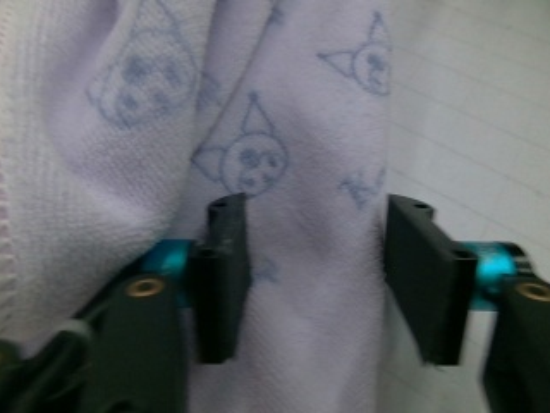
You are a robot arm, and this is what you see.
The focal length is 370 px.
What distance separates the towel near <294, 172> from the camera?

The camera sees the towel near <294, 172> at a depth of 9.8 centimetres.

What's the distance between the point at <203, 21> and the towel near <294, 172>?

The vector from the point at <203, 21> to the towel near <294, 172> has a length of 4.2 centimetres.

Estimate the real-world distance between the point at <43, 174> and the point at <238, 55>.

The real-world distance between the point at <43, 174> and the point at <238, 55> is approximately 5.6 centimetres.

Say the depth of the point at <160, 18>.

The depth of the point at <160, 18> is 8.1 centimetres.

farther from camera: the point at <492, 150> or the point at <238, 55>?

Seen from the camera, of the point at <492, 150> and the point at <238, 55> the further one is the point at <492, 150>.

